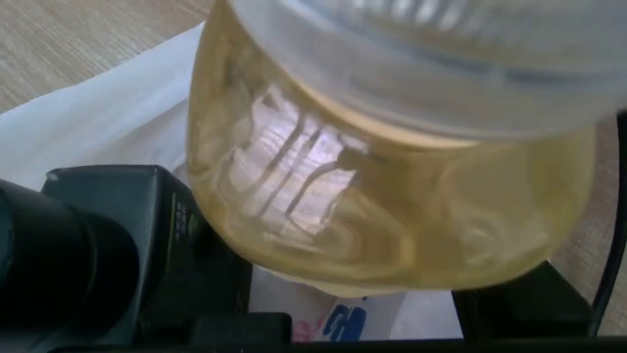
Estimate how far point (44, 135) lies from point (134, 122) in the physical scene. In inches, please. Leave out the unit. 1.6
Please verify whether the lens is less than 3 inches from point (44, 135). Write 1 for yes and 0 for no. 0
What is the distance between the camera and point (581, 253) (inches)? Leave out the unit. 6.5
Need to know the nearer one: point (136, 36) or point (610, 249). point (610, 249)
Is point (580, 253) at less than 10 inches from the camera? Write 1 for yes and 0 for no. 1
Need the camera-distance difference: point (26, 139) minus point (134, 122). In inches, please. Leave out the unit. -1.1
